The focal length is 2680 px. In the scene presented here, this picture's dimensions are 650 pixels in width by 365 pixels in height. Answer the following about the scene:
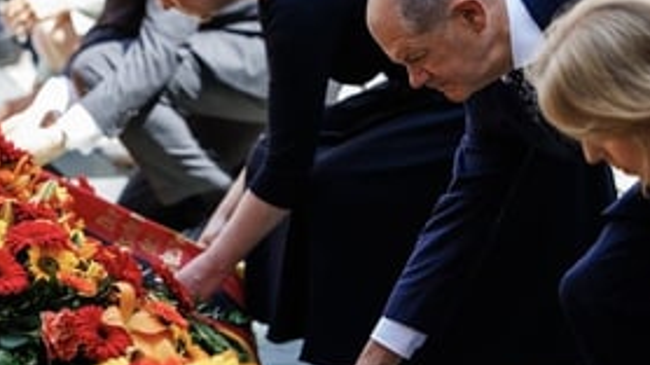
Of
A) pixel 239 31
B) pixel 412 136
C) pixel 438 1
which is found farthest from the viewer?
pixel 239 31

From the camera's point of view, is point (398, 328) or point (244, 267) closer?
point (398, 328)

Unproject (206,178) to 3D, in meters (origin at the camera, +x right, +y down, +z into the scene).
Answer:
(-0.30, -0.01, 6.80)

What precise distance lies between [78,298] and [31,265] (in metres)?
0.10

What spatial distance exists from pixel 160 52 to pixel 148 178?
19.0 inches

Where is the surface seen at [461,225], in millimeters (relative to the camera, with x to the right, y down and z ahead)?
(247, 78, 4858)

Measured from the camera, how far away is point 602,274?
486cm

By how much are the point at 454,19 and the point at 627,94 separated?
915 millimetres

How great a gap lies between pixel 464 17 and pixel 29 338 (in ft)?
2.96

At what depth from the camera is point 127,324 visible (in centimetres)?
438

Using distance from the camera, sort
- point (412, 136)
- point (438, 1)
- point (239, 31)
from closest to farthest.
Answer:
point (438, 1) < point (412, 136) < point (239, 31)

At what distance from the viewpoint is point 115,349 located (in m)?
4.25

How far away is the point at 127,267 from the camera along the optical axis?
4.64 meters

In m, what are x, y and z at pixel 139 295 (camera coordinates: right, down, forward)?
(-0.31, 0.19, 4.53)

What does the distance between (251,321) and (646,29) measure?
8.03 ft

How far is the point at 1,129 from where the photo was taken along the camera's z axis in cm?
590

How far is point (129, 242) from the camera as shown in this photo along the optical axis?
19.0ft

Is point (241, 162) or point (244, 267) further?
point (241, 162)

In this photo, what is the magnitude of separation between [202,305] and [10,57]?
374 centimetres

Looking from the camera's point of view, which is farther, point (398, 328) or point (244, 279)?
point (244, 279)

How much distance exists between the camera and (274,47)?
525 cm

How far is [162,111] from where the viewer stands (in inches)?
264

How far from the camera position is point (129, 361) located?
418 centimetres
